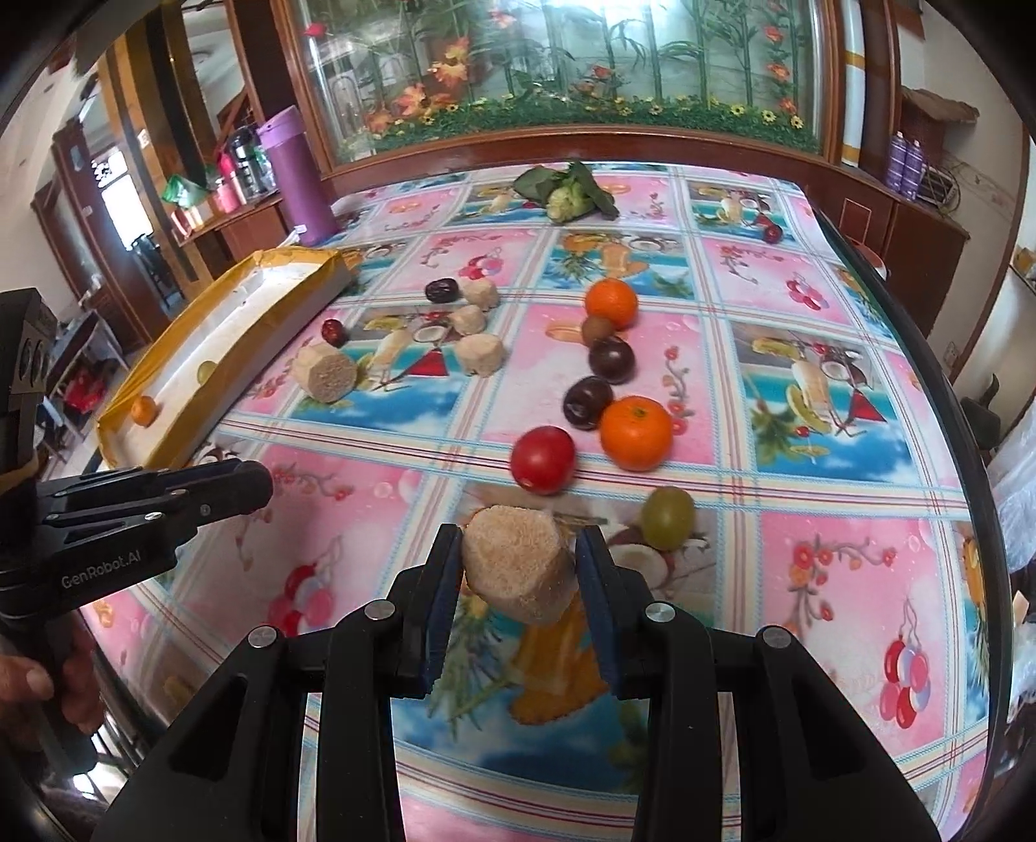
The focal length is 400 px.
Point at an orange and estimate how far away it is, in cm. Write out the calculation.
Pixel: (634, 425)
Opposite edges: (635, 396), (635, 471)
Apparent span = 471 - 396 = 75 px
Real span ≈ 3.4 cm
Distance from the camera = focal length × real span / apparent span = 400 × 3.4 / 75 = 18.1 cm
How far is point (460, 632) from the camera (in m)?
0.146
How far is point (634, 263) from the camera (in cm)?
30.8
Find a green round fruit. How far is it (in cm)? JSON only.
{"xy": [667, 513], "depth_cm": 14.8}
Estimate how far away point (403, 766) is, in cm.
10.8
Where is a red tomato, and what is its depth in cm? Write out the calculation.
Pixel: (544, 454)
Opposite edges: (542, 426), (542, 495)
Apparent span = 495 - 426 = 69 px
Real span ≈ 3.0 cm
Distance from the camera = focal length × real span / apparent span = 400 × 3.0 / 69 = 17.4 cm
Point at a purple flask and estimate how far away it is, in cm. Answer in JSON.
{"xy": [282, 135], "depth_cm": 35.1}
